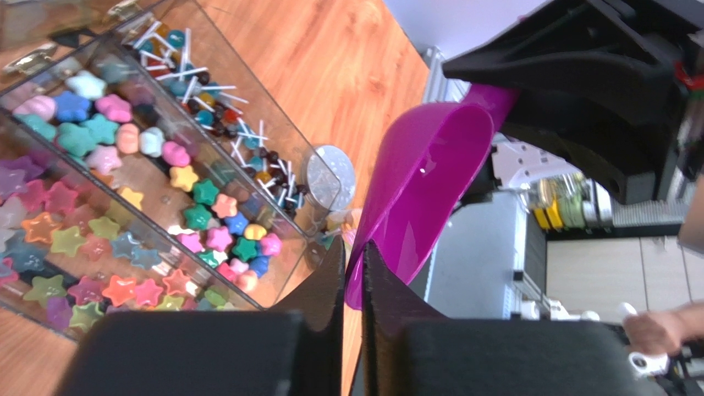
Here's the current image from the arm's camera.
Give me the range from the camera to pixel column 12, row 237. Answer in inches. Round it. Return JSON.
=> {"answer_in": 9}
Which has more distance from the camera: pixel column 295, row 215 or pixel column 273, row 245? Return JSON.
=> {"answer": "pixel column 295, row 215"}
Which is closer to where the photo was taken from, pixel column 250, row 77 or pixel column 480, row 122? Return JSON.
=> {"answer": "pixel column 480, row 122"}
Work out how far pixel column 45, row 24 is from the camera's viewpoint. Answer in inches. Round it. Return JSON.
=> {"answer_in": 10}
